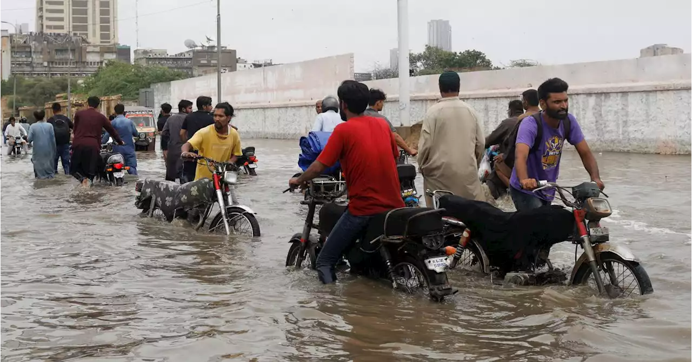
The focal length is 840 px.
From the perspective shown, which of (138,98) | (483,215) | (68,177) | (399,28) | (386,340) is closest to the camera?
(386,340)

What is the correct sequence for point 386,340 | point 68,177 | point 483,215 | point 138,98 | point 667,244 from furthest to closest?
point 138,98 > point 68,177 > point 667,244 > point 483,215 > point 386,340

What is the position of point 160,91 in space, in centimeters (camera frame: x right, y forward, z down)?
(-1407, 6362, -682)

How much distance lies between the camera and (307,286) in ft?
21.6

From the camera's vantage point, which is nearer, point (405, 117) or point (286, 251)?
point (286, 251)

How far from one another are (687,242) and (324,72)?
104 ft

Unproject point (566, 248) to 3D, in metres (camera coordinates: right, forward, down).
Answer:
(2.28, 8.66, 0.70)

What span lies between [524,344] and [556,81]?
2.27 metres

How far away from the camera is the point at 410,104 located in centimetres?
3072

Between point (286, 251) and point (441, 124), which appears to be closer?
point (441, 124)

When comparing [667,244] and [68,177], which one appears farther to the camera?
[68,177]

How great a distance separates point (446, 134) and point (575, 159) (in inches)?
574

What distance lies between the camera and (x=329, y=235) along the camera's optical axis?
20.9 feet

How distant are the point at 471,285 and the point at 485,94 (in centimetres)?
2056

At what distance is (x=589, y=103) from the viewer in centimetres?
2323

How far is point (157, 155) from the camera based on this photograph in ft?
97.1

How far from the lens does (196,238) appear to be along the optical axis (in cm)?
940

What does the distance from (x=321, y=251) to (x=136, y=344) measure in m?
1.79

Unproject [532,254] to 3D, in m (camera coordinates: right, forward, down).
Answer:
(1.42, 6.35, 0.56)

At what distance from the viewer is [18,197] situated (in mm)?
14711

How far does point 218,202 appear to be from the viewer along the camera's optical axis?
9.24m

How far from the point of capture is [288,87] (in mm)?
43375

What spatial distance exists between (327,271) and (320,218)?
493 millimetres
